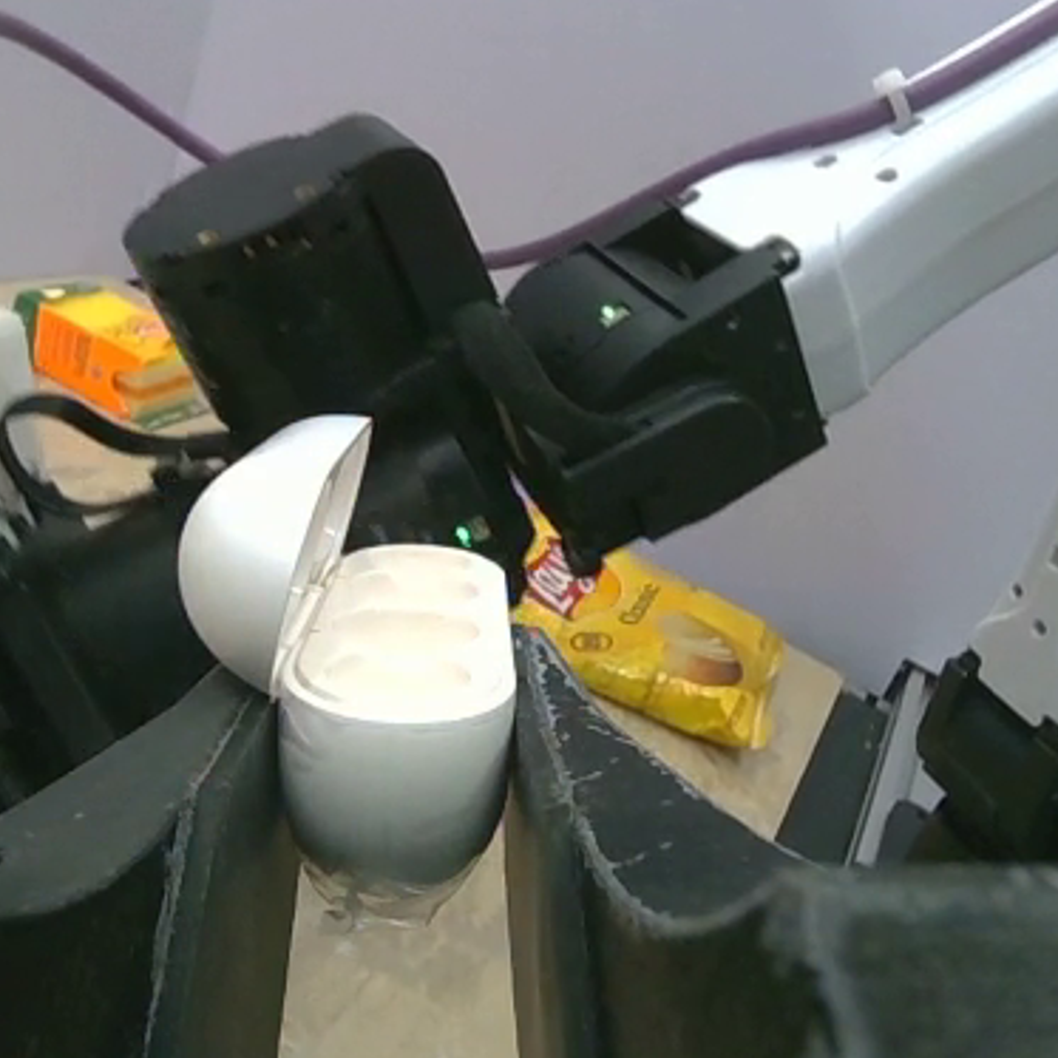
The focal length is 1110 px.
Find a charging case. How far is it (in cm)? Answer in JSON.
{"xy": [381, 642], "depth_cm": 11.8}
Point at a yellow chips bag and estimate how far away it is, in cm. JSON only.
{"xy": [648, 639], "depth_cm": 65.8}
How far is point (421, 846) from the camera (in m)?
0.107
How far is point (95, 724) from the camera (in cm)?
25.5
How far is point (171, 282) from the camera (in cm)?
23.2
